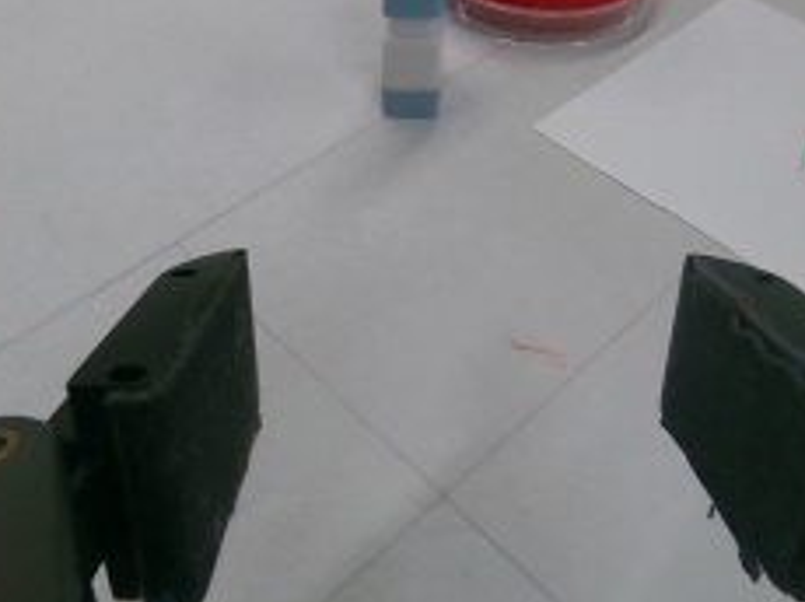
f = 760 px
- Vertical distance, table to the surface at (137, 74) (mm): 0
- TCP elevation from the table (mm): 51
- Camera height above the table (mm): 139
